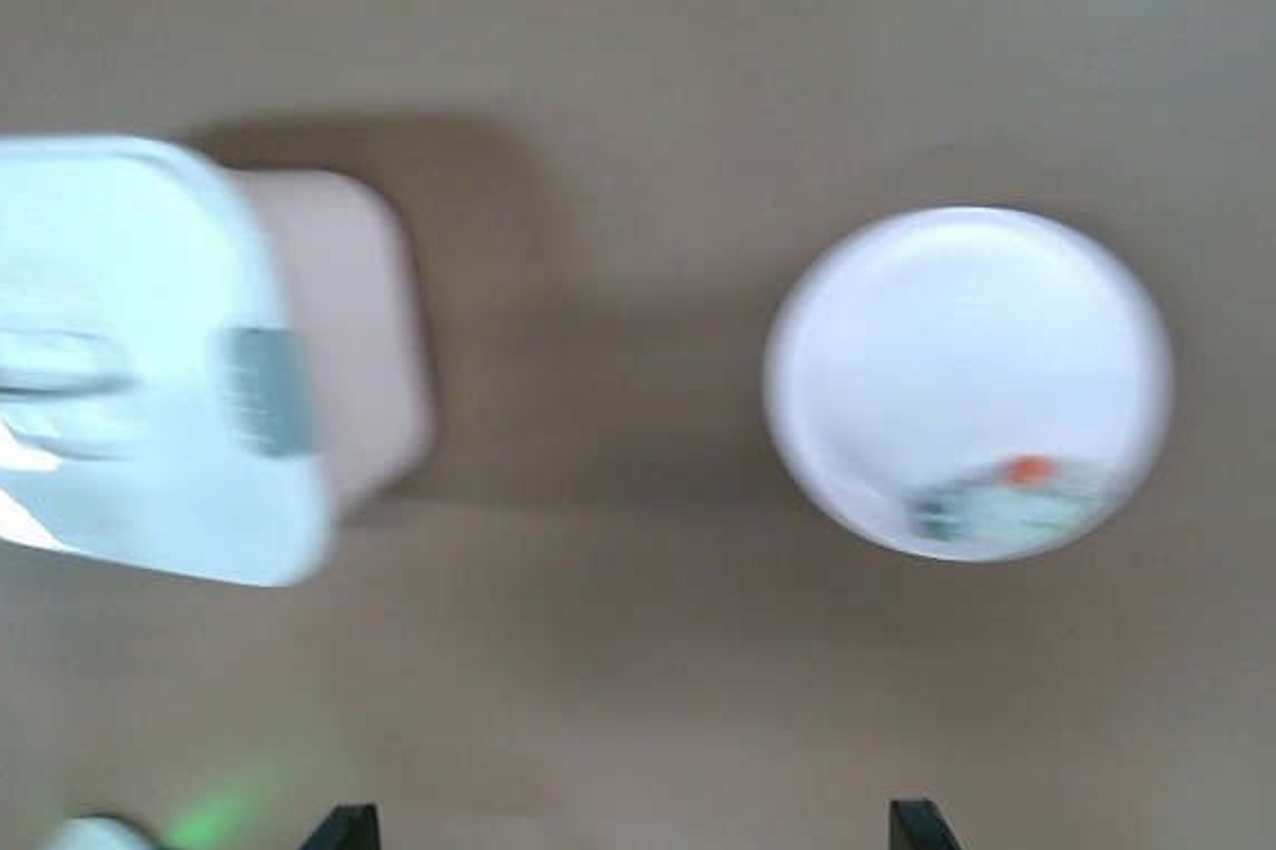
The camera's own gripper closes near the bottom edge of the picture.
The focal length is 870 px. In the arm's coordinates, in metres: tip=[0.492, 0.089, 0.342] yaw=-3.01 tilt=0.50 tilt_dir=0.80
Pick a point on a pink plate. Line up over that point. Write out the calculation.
Pink plate: at (958, 342)
Going straight down, the gripper lands at: (916, 369)
Error right in the picture: about 0.019 m
Error up in the picture: about 0.016 m
Picture right, in the arm's axes = (cos(yaw), sin(yaw)) = (cos(-3.01), sin(-3.01)) = (-0.991, -0.131)
Picture up, in the arm's axes = (-sin(yaw), cos(yaw)) = (0.131, -0.991)
Move = error right * picture right + error up * picture up = 0.019 * (-0.991, -0.131) + 0.016 * (0.131, -0.991) = (-0.017, -0.018) m
Goal = tip + move = (0.492, 0.089) + (-0.017, -0.018) = (0.475, 0.071) m
Length of the move = sqrt((-0.017)^2 + (-0.018)^2) = 0.025 m
Lined up before the move (within 0.02 m)? 0.025 >= 0.02, so no
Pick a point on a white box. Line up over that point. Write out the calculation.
White box: at (110, 407)
Going straight down, the gripper lands at: (916, 369)
Error right in the picture: about -0.403 m
Error up in the picture: about -0.017 m
Picture right, in the arm's axes = (cos(yaw), sin(yaw)) = (cos(-3.01), sin(-3.01)) = (-0.991, -0.131)
Picture up, in the arm's axes = (-sin(yaw), cos(yaw)) = (0.131, -0.991)
Move = error right * picture right + error up * picture up = -0.403 * (-0.991, -0.131) + (-0.017) * (0.131, -0.991) = (0.397, 0.070) m
Goal = tip + move = (0.492, 0.089) + (0.397, 0.070) = (0.889, 0.159) m
Length of the move = sqrt(0.397^2 + 0.070^2) = 0.403 m
Lined up before the move (within 0.02 m)? 0.403 >= 0.02, so no
